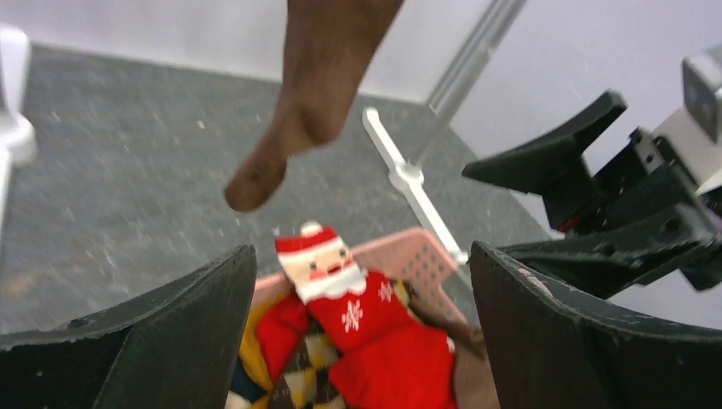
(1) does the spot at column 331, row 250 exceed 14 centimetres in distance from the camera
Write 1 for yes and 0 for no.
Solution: 1
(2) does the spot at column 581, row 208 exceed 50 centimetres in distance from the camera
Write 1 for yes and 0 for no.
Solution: 0
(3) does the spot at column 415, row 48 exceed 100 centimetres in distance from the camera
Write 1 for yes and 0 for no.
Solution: 0
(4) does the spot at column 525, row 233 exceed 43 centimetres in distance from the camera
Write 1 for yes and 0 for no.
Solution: 1
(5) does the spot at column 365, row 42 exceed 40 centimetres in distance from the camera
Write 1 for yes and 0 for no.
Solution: 0
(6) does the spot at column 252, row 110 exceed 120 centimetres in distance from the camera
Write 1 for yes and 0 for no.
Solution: 0
